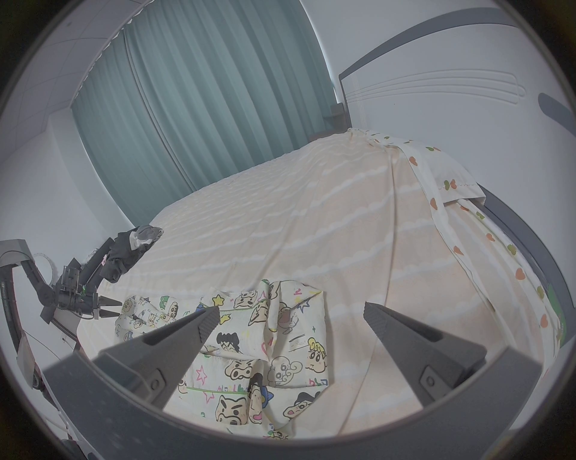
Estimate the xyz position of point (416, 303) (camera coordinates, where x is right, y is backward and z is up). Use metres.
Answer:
(0.174, -0.159, -0.099)

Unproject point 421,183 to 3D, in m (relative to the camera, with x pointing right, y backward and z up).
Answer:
(0.268, -0.242, 0.094)

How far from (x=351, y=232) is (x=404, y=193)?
135 mm

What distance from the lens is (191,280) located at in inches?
14.39

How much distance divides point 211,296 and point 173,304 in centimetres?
15.3

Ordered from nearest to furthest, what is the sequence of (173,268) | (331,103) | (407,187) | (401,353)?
(401,353)
(407,187)
(173,268)
(331,103)

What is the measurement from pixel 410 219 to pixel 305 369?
0.285 m

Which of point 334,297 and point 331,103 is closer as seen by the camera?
point 334,297

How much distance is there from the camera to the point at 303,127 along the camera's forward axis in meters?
1.337

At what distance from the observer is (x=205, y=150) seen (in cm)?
139.1

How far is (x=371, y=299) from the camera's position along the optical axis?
0.187m

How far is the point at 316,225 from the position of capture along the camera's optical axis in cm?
31.1

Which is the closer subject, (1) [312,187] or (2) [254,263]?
(2) [254,263]

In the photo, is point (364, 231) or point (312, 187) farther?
point (312, 187)

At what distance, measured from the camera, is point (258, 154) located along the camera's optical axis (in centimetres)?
144.0

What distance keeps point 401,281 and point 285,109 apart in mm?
1574

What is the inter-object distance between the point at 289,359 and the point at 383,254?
20.5cm

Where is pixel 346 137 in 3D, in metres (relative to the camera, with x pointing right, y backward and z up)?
(0.262, -0.595, 0.410)

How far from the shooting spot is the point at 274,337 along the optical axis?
7.26 inches

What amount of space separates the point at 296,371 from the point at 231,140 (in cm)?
168.5

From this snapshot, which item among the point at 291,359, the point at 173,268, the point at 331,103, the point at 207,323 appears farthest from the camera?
the point at 331,103

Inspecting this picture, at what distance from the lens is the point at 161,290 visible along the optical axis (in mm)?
374

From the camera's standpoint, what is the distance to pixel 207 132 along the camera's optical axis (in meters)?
1.272
